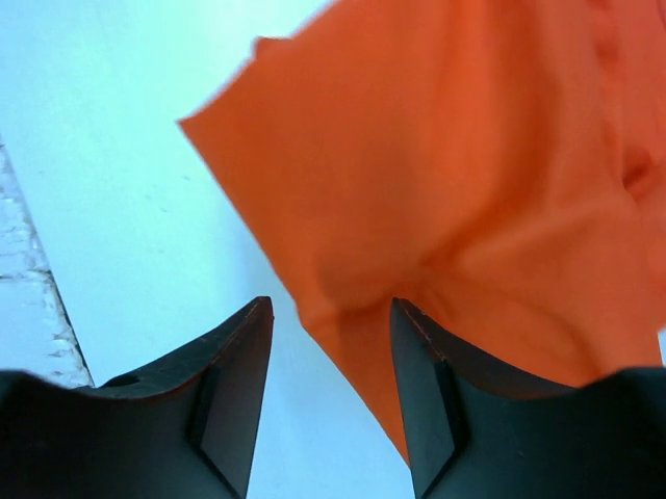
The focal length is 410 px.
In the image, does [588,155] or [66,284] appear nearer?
[588,155]

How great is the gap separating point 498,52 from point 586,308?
0.119m

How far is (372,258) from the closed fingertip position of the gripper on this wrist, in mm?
54

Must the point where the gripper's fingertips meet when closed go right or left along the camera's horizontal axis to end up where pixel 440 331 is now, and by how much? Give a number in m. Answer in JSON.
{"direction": "right", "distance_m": 0.028}

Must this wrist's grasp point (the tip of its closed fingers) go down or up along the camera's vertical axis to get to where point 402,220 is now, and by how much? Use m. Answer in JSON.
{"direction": "up", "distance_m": 0.033}

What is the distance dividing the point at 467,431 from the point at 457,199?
0.140 meters

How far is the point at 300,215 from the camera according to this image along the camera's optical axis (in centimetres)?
19.1

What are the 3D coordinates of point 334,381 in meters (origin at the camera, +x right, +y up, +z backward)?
(0.003, -0.084, -0.258)

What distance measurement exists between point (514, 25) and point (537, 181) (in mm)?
63

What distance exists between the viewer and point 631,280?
7.05 inches

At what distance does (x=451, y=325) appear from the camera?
0.211 m

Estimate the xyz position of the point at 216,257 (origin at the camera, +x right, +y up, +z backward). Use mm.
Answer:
(-65, -5, -239)

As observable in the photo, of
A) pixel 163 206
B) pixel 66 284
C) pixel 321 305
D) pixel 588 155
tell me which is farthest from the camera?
pixel 66 284

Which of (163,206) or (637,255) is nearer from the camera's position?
(637,255)

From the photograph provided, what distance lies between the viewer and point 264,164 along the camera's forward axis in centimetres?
18.7

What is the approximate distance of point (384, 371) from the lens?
0.220 m

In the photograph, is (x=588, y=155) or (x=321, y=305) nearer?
(x=588, y=155)

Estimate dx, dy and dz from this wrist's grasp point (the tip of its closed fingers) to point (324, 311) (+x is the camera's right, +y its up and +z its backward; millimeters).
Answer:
(-3, -11, -58)

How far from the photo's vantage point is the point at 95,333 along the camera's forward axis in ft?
0.882

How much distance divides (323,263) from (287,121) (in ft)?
0.221

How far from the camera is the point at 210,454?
0.077 meters

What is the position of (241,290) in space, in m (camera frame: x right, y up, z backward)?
(-0.052, -0.025, -0.245)

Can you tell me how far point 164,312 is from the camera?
25.7cm

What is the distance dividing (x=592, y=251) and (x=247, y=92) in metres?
0.167

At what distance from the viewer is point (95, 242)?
0.246 metres

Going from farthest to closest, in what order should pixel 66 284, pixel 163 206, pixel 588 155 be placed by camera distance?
pixel 66 284 > pixel 163 206 > pixel 588 155

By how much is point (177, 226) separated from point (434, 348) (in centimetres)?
18.5
